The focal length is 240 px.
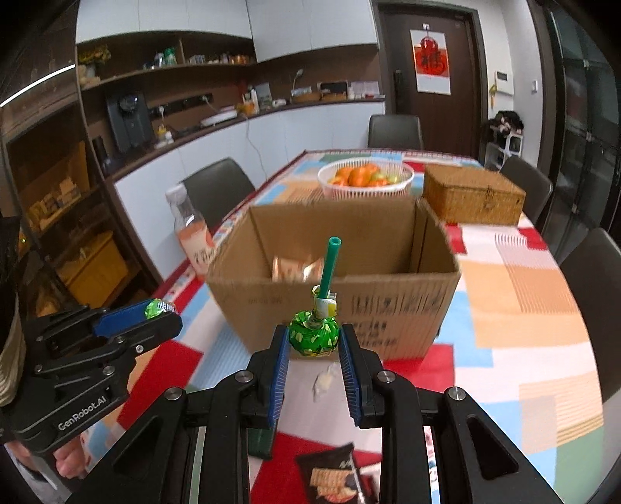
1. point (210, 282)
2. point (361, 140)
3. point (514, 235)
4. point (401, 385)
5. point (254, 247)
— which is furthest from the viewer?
point (361, 140)

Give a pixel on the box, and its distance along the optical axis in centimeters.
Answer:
[388, 310], 20.3 centimeters

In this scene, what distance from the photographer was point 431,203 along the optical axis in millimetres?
533

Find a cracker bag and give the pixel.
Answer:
[335,475]

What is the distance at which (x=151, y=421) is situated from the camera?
4.8 centimetres

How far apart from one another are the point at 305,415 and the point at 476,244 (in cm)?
45.1

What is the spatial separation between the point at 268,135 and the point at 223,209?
1116 millimetres

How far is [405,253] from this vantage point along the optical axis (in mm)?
334

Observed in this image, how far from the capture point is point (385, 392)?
2.73 inches

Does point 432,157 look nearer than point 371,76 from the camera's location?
Yes

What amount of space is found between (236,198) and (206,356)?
78.2 cm

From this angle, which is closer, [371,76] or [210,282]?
[210,282]

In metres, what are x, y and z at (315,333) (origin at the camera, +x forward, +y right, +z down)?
(0.110, 0.001, 0.031)

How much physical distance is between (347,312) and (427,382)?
151 mm

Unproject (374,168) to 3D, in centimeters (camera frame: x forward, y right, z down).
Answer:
(64.5, 17.7, -29.1)

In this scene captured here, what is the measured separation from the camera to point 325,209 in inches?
12.01

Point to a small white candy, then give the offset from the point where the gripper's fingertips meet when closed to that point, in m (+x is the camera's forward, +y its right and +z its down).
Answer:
(324, 382), offset (0.134, 0.011, 0.101)

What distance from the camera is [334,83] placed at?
1.651 metres

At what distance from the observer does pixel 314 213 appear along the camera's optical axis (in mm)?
311

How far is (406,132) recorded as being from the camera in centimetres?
138.3
